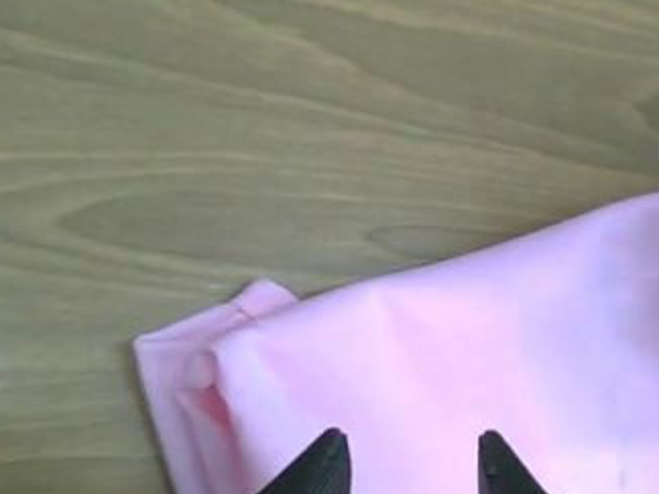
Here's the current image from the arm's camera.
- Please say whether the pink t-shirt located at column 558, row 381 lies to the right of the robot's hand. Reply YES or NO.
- YES
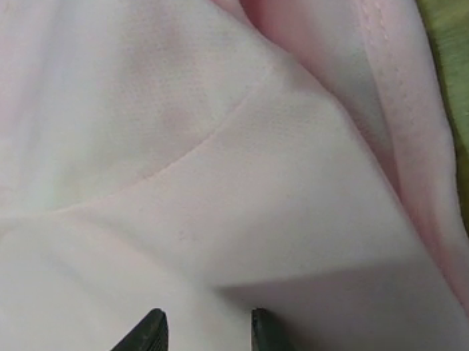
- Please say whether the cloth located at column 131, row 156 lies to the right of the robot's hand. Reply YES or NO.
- NO
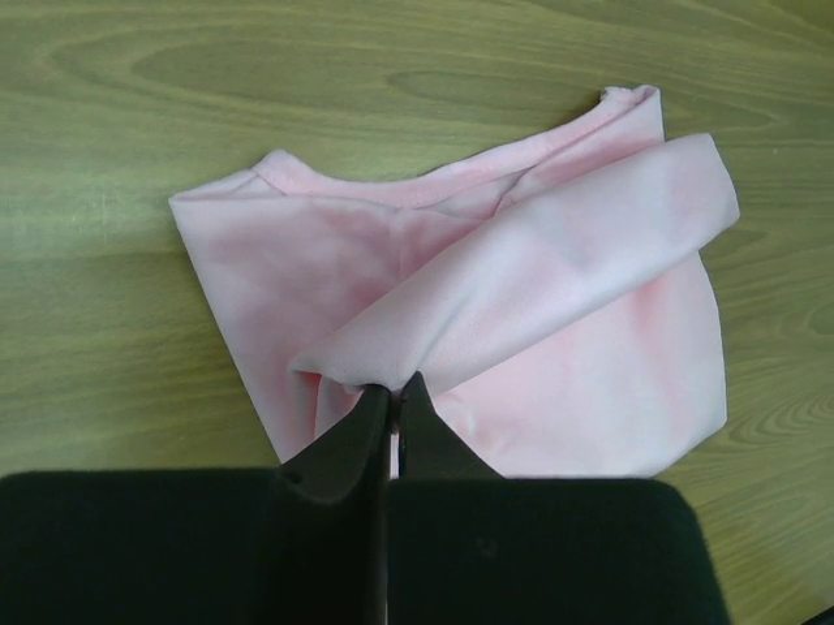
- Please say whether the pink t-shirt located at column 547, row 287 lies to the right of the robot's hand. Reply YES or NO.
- YES
